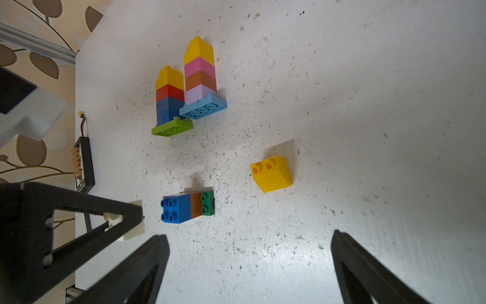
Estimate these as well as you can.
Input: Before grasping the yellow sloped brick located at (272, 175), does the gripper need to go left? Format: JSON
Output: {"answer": false}
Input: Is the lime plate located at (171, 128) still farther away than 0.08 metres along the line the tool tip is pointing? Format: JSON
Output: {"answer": true}
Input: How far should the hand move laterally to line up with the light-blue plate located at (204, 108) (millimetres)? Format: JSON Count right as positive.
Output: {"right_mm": -61}
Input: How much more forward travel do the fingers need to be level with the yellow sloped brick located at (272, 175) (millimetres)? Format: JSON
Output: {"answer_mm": 83}
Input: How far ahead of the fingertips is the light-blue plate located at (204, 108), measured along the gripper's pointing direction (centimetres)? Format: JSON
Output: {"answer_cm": 17.4}
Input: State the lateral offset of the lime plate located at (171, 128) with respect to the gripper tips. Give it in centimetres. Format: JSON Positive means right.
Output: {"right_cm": -12.1}
